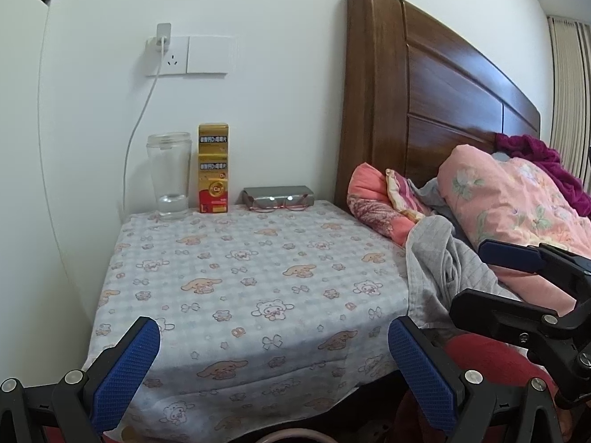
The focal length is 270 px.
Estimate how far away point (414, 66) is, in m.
0.510
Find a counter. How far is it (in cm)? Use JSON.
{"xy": [253, 280], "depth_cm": 33.5}
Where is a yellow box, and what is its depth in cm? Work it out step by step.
Position in the image: (214, 169)
Edges: (197, 168), (228, 168)
Apparent size = 228 - 197 = 31 px
Physical size ≈ 5.8 cm
Depth = focal length · physical size / apparent size = 270 · 5.8 / 31 = 50.5 cm
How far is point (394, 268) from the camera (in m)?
0.379
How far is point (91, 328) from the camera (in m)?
0.584
